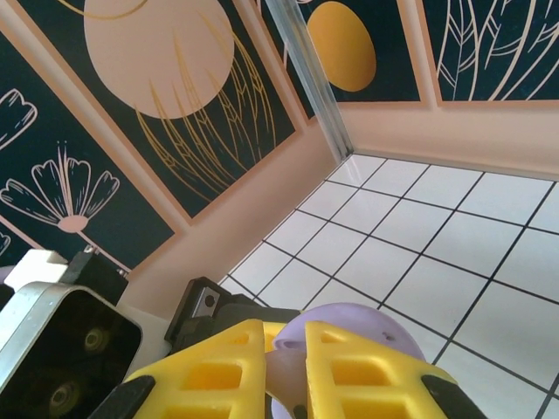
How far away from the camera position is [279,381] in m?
0.092

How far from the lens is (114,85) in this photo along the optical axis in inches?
22.07

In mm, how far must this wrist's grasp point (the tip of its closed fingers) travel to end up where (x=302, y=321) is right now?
15

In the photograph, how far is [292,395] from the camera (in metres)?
0.091

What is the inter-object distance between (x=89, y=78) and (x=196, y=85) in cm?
17.9

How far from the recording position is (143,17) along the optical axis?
56.3 cm

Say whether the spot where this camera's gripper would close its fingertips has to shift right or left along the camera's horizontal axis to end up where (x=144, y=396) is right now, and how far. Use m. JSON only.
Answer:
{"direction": "left", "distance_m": 0.025}

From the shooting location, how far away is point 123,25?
1.800 feet

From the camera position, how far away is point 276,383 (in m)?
0.092

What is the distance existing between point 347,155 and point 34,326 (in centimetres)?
83.0

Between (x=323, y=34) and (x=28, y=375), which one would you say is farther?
(x=323, y=34)

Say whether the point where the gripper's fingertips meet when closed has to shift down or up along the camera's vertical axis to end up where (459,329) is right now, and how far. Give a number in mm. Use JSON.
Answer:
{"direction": "down", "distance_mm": 105}

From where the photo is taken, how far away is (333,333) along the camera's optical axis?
0.267 feet

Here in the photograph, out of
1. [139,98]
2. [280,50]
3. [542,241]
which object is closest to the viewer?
[542,241]

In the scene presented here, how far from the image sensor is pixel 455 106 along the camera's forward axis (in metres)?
0.579

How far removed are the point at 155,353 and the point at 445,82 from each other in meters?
0.597

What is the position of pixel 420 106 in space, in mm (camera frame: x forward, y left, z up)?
(633, -261, 198)

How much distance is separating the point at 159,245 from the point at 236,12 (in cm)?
46.7

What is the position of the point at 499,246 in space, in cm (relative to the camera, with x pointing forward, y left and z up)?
(46.7, -30.0, -4.6)

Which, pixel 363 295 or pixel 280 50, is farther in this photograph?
pixel 280 50

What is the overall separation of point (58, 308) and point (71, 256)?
1.835 ft

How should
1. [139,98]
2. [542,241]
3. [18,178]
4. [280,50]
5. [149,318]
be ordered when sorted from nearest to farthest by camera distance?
[149,318] → [542,241] → [18,178] → [139,98] → [280,50]

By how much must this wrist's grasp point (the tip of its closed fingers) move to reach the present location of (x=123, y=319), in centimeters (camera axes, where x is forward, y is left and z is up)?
(3.2, 5.9, -0.5)

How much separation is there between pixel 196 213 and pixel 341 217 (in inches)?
11.40

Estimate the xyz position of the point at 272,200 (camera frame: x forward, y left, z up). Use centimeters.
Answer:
(79.3, 1.4, 2.9)

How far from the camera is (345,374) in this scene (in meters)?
0.071
